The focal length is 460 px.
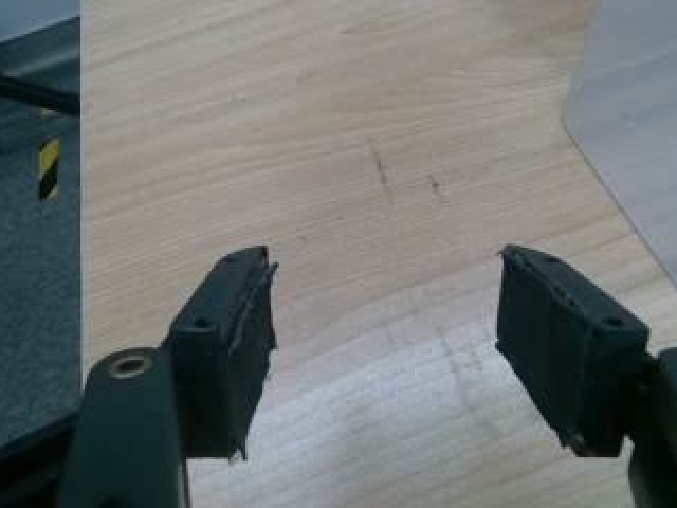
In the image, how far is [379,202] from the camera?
20.9cm

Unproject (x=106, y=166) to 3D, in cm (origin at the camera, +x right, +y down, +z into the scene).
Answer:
(-12.5, -4.7, 24.6)

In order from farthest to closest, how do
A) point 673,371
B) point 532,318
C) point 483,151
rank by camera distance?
point 483,151, point 532,318, point 673,371

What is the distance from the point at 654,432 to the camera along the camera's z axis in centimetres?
6.7

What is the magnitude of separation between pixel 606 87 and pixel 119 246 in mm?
222

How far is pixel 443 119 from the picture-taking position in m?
0.224

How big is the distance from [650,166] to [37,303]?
1.082 meters

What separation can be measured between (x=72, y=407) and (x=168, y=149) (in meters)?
0.789

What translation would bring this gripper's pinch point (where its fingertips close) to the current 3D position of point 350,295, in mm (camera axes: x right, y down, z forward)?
(-5, 10, 78)

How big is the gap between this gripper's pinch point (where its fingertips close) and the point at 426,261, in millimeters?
84

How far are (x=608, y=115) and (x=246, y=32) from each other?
0.674ft

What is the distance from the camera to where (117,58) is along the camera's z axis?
285 millimetres

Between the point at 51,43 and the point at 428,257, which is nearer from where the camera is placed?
the point at 428,257

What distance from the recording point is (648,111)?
0.158 m

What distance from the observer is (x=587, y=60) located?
0.182 meters

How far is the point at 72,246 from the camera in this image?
0.990 m

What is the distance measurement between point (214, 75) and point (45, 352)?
2.817 ft

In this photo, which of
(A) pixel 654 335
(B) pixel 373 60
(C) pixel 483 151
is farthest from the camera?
(B) pixel 373 60

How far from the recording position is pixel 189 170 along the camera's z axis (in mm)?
235

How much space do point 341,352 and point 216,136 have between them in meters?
0.135

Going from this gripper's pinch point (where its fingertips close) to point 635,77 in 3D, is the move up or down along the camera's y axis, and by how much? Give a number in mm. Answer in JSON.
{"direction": "up", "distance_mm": 69}

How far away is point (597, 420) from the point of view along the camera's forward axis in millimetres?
76

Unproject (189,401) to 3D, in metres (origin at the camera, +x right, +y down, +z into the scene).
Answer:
(-0.024, 0.024, 0.075)

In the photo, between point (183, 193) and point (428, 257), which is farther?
point (183, 193)

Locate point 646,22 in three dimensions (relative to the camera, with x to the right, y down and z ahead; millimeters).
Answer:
(99, -74, 146)

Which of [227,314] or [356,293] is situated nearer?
[227,314]

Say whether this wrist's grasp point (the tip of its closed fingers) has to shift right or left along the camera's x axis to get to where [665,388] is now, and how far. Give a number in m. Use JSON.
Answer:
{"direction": "right", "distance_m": 0.037}
